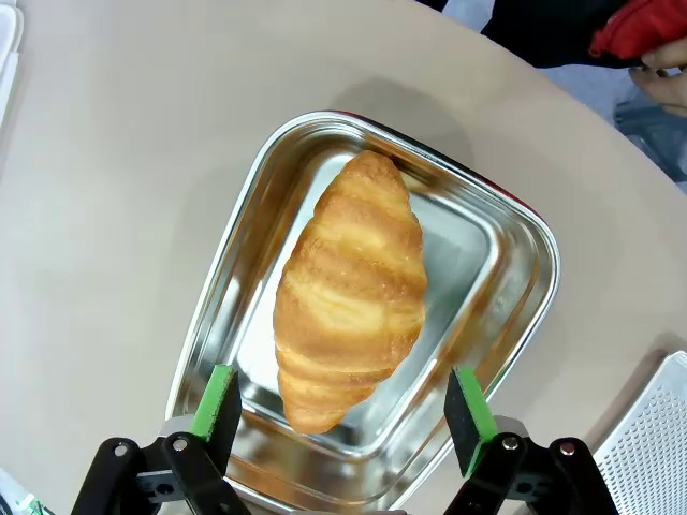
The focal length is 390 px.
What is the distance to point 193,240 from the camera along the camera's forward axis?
20.4 cm

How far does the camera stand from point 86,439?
25.8 centimetres

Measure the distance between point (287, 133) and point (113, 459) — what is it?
0.380 ft

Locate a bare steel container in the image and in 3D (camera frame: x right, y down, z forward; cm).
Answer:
(515, 322), at (7.3, 2.5, 15.4)

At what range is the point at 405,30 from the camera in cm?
16.7

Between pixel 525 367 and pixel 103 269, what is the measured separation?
0.266 meters

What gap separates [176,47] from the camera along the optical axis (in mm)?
178

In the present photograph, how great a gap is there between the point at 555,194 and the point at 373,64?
0.376 ft

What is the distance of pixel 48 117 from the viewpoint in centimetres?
19.4

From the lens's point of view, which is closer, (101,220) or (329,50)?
(329,50)

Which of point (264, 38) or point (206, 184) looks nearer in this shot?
point (264, 38)

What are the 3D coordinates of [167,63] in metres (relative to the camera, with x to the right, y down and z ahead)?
(-0.098, -0.112, 0.181)

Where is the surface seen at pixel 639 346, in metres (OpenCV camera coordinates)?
(0.190, 0.052, 0.195)

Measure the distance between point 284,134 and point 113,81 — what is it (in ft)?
0.474

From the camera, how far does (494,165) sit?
181 mm

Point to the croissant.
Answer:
(349, 290)

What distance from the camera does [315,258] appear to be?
0.157 meters

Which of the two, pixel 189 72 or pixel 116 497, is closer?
pixel 116 497

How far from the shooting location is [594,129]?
16.9 cm
